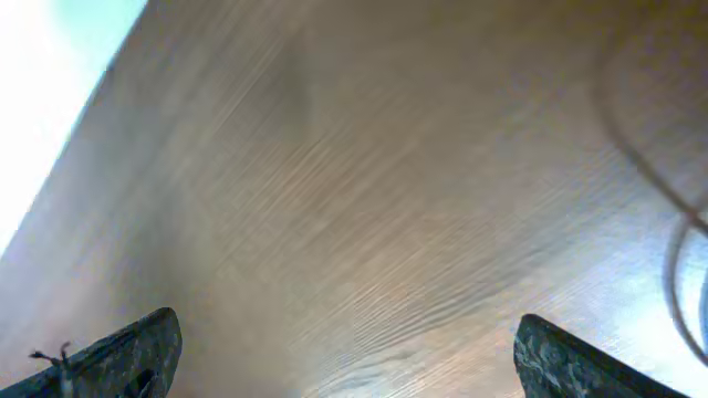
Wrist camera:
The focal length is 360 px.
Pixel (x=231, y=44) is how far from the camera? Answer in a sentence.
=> In this image, the depth of pixel (x=231, y=44) is roughly 13.4 in.
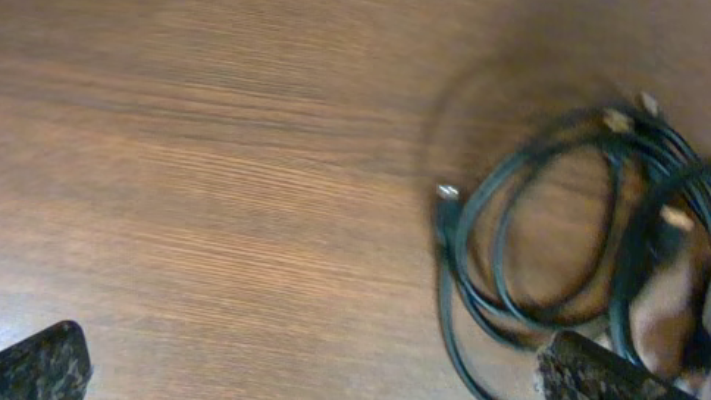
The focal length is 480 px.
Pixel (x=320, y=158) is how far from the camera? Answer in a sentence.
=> In this image, the depth of pixel (x=320, y=158) is roughly 10.9 in.
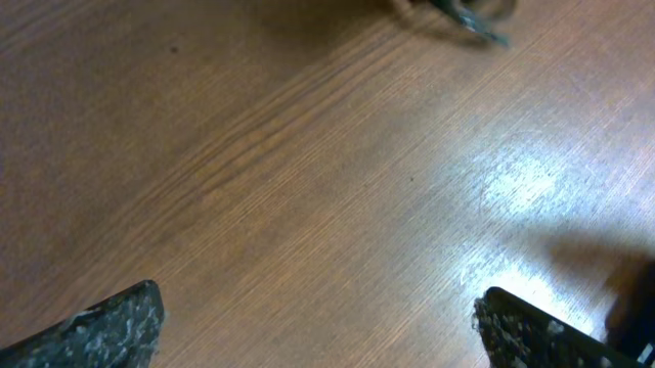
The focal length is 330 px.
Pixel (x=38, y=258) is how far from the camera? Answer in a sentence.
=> In this image, the depth of pixel (x=38, y=258) is roughly 8.6 in.
